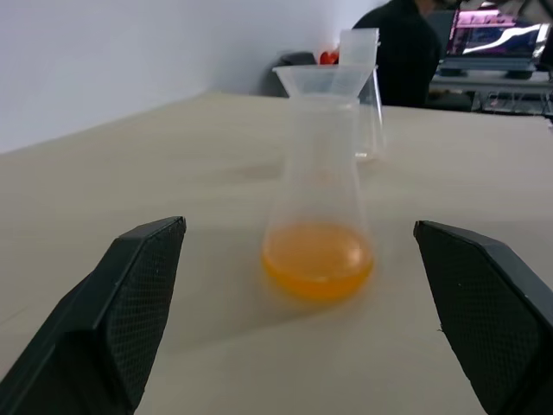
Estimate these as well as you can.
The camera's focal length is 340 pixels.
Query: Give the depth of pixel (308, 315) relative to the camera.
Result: Estimated at 222 mm.
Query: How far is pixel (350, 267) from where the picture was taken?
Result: Estimated at 238 mm.
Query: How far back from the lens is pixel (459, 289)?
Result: Estimated at 79 mm.
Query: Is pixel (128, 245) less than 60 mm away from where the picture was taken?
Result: no
